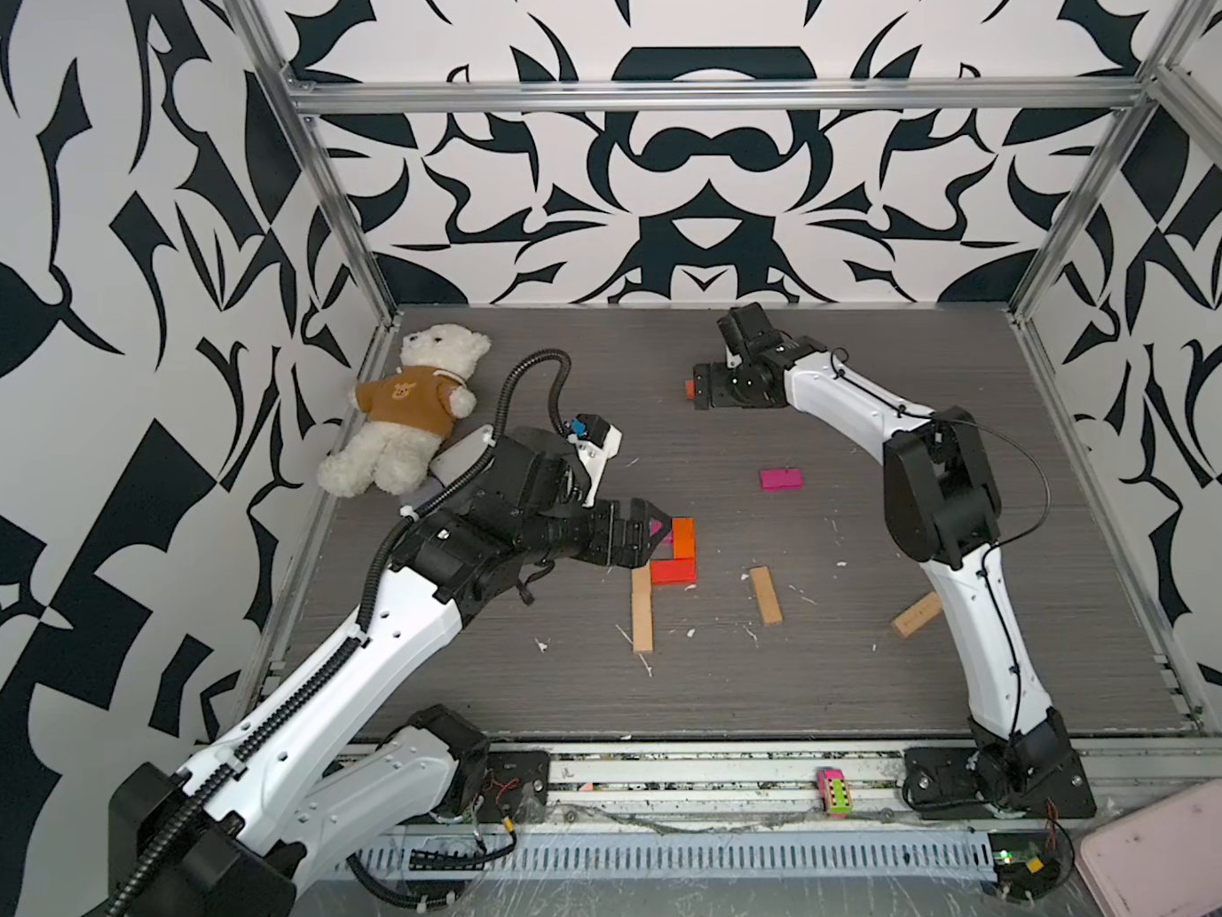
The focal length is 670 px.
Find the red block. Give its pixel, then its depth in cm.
(679, 571), 91.3 cm
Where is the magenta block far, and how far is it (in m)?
(771, 478), 1.000 m
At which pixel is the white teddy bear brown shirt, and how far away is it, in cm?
(409, 411), 99.6 cm
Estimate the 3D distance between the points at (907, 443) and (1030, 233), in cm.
73.6
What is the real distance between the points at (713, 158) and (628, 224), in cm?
18.6
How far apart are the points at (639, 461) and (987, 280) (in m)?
0.733
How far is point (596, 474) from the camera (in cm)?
68.3
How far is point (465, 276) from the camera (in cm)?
121.7
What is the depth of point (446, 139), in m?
1.013
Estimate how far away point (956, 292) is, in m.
1.253
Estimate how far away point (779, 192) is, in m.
1.097
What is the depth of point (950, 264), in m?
1.216
